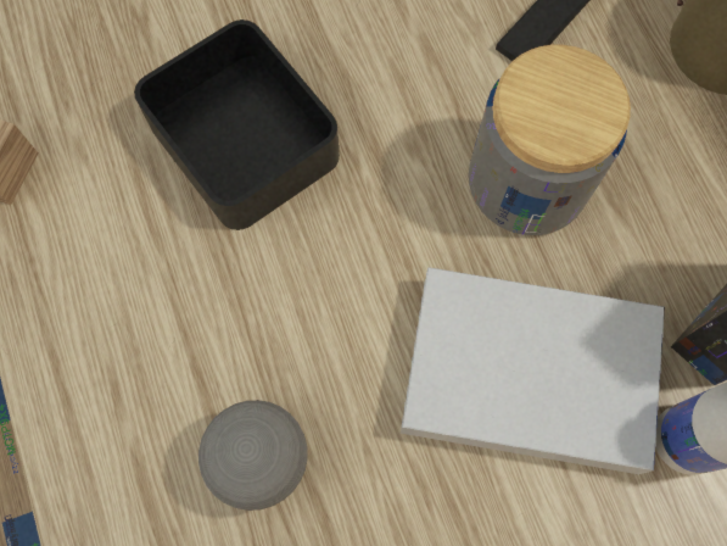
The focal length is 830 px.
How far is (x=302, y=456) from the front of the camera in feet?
1.645

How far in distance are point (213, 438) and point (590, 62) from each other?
12.65 inches

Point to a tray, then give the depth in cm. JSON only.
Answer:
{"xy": [240, 123], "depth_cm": 61.9}

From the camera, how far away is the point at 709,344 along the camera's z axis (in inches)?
20.57

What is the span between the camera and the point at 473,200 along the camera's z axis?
602 mm

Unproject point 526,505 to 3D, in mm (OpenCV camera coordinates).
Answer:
(106, 151, 536)

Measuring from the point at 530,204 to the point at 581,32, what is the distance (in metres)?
0.191

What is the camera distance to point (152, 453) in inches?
21.52

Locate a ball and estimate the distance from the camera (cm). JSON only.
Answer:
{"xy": [252, 455], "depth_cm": 48.1}

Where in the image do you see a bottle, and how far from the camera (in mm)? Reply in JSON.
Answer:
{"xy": [723, 428], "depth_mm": 457}

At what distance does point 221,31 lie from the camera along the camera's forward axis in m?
0.595

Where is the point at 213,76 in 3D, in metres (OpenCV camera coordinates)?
(-0.113, -0.149, 0.631)

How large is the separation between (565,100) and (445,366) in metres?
0.182

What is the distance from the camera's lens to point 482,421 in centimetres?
52.1

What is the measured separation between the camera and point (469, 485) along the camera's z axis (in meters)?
0.540

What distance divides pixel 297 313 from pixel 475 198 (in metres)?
0.151

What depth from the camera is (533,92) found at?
49.9 cm

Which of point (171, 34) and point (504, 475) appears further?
point (171, 34)
